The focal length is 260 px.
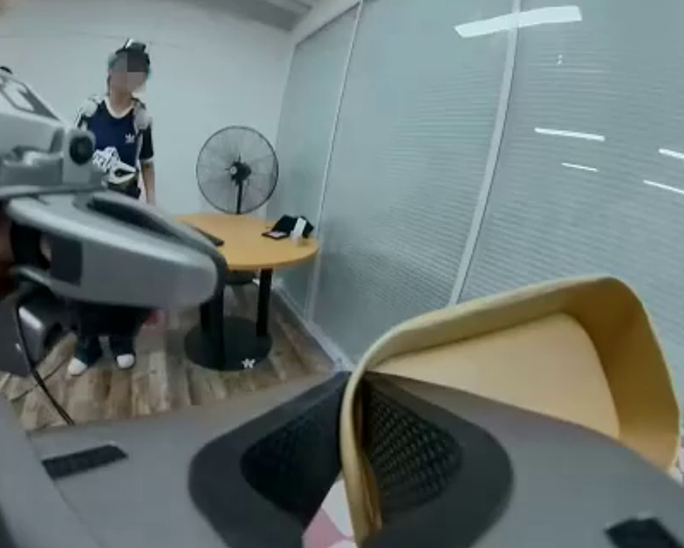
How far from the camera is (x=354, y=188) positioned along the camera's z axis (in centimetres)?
137.0

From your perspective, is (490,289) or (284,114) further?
(284,114)

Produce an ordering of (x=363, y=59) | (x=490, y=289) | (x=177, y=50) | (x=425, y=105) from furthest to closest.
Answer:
1. (x=177, y=50)
2. (x=363, y=59)
3. (x=425, y=105)
4. (x=490, y=289)

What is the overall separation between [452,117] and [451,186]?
0.911 ft

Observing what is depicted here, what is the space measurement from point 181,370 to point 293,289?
104.6 centimetres

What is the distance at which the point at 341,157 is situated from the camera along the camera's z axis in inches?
57.25

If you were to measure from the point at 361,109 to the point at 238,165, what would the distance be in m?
1.31

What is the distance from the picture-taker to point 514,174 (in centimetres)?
68.5

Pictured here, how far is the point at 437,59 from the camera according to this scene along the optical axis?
843 millimetres

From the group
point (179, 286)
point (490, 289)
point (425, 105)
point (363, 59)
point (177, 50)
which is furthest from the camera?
point (177, 50)

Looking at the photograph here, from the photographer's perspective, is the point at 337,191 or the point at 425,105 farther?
the point at 337,191

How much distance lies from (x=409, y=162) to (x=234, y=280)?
1903 millimetres

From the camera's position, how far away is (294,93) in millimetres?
1949

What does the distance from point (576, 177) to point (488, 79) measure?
0.48 meters

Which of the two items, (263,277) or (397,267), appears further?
(263,277)

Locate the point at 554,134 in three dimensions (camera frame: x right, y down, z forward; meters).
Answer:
(0.629, -0.406, 0.559)

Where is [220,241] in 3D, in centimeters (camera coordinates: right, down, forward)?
(-56.0, -14.3, 114.3)

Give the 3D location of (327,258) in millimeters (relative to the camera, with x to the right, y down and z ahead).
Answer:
(-94, -98, 1650)

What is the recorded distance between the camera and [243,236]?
1.33 m

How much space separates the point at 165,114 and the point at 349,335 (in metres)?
2.39

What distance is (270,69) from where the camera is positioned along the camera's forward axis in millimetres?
2051

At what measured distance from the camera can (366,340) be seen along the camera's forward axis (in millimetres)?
1385

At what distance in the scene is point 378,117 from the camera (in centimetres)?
116.7
